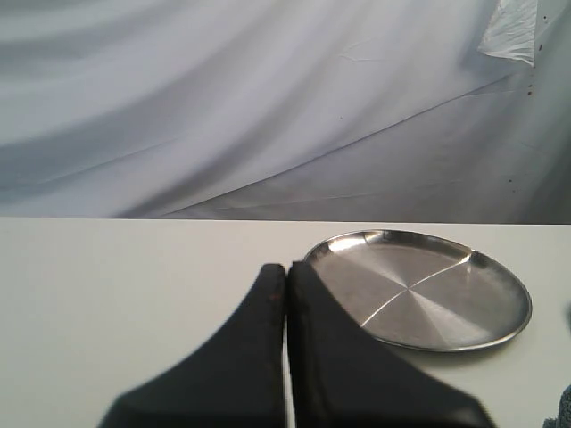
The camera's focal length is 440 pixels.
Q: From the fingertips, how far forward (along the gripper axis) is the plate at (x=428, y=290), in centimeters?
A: 32 centimeters more.
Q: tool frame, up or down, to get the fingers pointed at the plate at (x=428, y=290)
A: It's down.
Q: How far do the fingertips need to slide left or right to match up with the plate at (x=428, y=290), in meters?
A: It comes to 0.16 meters to the right.
